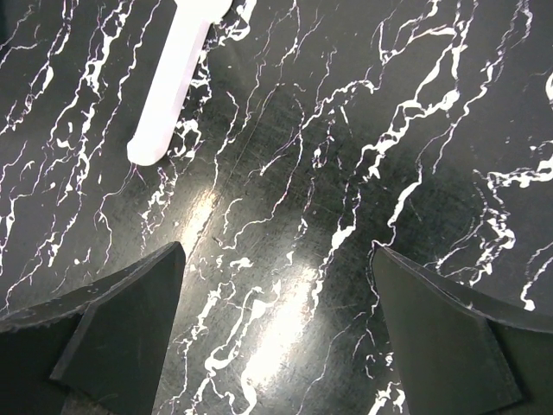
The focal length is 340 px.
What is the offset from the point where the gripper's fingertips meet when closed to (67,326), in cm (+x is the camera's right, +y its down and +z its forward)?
(-4.2, 0.5, -8.0)

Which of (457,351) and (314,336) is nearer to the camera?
(457,351)

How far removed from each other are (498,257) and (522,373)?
292 mm

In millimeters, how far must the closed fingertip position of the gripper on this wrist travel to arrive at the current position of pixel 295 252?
187

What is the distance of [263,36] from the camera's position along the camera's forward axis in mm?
341

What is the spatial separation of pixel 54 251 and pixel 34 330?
14.92 inches

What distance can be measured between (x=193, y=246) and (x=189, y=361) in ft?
0.40

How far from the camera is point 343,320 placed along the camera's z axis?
1.073ft

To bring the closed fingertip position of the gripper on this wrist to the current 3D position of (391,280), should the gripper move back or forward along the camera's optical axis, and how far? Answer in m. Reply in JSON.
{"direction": "back", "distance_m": 0.020}

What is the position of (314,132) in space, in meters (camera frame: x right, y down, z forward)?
(0.034, -0.077, 0.333)

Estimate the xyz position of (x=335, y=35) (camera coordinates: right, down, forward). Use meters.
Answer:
(0.055, -0.172, 0.330)

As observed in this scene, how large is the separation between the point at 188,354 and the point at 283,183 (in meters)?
0.20

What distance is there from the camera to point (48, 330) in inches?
2.53

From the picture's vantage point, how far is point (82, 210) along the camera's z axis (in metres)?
0.37

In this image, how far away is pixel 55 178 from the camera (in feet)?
1.24

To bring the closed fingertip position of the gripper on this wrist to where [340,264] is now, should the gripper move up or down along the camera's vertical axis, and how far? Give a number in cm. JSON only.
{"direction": "down", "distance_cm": 3.2}

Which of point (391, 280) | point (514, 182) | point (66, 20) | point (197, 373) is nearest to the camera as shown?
point (391, 280)

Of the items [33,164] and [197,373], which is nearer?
[197,373]

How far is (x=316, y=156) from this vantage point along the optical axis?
33.2 cm

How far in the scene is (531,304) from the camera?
0.987 ft

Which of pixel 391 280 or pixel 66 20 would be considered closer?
pixel 391 280

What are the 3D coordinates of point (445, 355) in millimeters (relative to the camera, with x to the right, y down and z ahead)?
(43, 37, 86)

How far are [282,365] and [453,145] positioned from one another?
0.877 ft

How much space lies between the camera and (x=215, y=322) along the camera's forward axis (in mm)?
347

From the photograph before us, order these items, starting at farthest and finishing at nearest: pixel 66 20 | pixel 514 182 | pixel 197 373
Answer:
pixel 66 20 → pixel 197 373 → pixel 514 182

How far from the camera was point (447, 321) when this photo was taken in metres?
0.09

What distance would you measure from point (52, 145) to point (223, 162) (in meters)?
0.20
